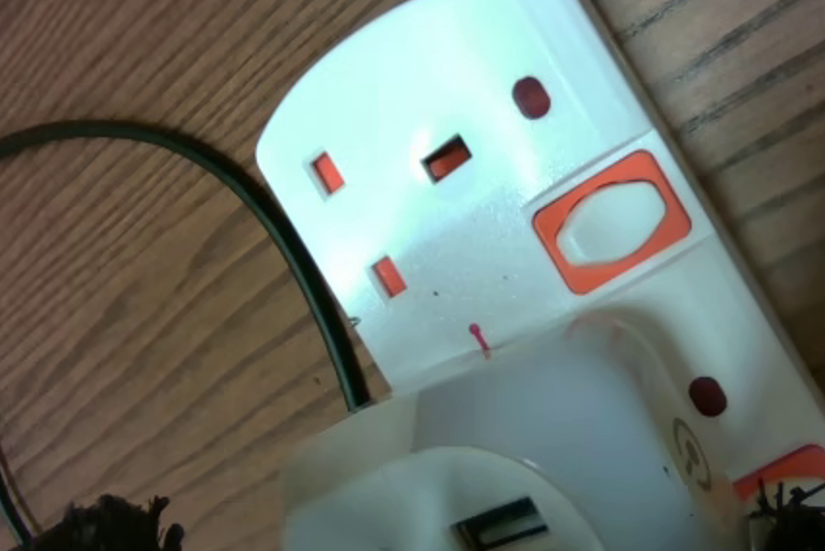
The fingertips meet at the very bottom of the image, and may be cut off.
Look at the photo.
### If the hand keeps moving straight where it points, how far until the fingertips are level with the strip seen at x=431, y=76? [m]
The strip seen at x=431, y=76: 0.036 metres.

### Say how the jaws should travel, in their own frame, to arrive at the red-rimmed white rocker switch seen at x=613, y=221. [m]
Shift 0.023 metres to the right, 0.042 metres up and 0.024 metres forward.

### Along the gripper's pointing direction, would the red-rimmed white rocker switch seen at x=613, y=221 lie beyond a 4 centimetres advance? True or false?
False

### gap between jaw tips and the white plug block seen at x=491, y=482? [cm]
The gap is 2.2 centimetres.

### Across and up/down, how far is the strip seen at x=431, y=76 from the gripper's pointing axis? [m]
To line the gripper up with the strip seen at x=431, y=76 in its own frame, it should move 0.006 metres to the left and 0.063 metres up.

